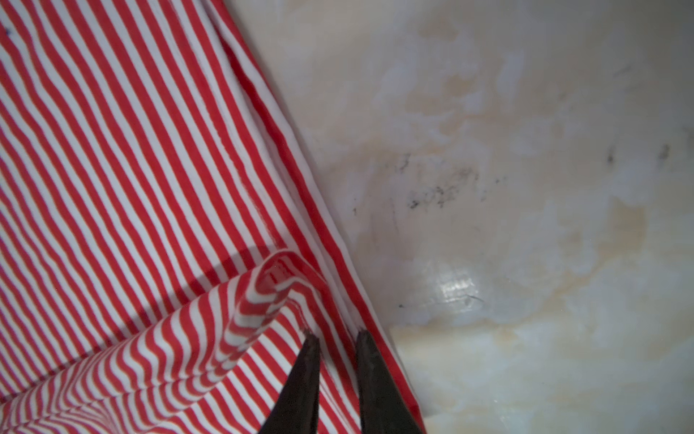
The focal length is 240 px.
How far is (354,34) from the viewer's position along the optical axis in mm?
86

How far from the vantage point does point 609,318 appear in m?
0.091

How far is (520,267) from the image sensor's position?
9.2 cm

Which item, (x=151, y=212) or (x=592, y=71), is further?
(x=151, y=212)

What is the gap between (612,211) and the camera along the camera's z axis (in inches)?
3.34

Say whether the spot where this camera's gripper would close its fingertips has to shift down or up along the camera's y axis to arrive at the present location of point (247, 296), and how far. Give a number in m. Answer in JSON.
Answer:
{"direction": "up", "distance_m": 0.019}

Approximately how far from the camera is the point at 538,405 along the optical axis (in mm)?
101

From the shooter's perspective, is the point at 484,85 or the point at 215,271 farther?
the point at 215,271

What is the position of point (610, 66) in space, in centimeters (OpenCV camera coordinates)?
(8.7, -4.2, 7.8)

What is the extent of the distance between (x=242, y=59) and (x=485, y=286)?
124 mm

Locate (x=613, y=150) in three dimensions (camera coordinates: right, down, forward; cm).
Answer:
(9.2, -1.8, 8.2)

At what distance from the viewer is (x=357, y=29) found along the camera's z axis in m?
0.086

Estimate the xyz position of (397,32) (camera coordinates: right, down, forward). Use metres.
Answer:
(0.020, -0.056, 0.084)

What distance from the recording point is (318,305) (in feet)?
0.320

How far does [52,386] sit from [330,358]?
0.147m

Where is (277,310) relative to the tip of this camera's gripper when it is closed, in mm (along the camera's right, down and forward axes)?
(-24, -11, 5)

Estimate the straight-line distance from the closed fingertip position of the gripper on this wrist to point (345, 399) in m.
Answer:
0.031

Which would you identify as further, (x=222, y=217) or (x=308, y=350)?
(x=222, y=217)

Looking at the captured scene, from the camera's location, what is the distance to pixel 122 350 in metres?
0.110

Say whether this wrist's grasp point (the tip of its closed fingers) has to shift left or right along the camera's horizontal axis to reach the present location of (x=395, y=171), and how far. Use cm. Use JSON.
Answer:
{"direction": "right", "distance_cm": 2.3}

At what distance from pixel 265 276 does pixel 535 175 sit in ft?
0.342

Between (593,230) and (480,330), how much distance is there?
0.173 ft

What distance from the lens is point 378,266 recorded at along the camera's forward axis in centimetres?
10.0

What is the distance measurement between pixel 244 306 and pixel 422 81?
0.331 feet

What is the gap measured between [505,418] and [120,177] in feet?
0.634
